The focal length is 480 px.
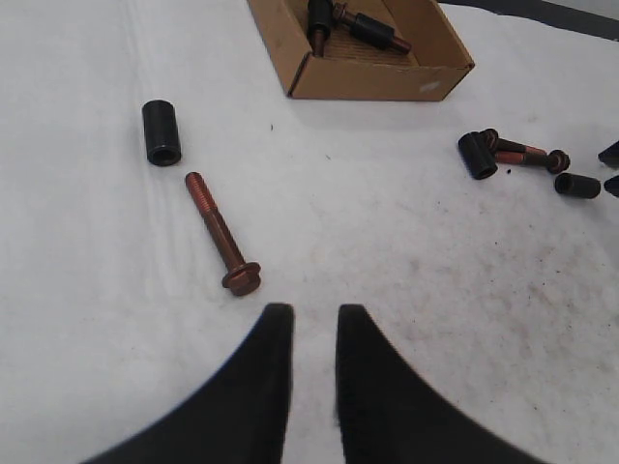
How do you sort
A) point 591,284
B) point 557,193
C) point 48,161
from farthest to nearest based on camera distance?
point 557,193 → point 591,284 → point 48,161

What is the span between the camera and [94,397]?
19.3cm

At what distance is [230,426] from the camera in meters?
0.066

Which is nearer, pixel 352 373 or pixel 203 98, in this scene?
pixel 352 373

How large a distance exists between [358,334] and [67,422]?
147 mm

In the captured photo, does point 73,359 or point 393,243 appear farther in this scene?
point 393,243

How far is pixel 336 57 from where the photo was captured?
1.249ft

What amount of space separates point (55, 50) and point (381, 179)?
0.702 feet

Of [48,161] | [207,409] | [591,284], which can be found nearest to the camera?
[207,409]

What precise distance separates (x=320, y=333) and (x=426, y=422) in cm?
18.2

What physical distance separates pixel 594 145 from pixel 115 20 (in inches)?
17.09

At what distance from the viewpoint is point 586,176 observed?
404 mm

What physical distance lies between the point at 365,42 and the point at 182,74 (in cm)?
17.2

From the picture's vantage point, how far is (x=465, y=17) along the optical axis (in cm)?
50.8

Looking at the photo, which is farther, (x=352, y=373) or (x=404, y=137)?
(x=404, y=137)

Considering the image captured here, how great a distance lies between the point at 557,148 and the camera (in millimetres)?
438

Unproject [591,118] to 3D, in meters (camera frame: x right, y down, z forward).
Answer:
(0.289, -0.095, 0.496)

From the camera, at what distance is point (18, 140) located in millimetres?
240

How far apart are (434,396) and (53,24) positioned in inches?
12.10

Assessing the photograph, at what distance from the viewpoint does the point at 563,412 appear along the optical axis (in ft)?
0.920

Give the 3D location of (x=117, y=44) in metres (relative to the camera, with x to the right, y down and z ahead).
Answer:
(-0.120, -0.103, 0.299)

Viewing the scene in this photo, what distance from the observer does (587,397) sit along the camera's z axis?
293 mm

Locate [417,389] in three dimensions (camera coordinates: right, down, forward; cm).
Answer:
(1.8, 2.9, 7.9)
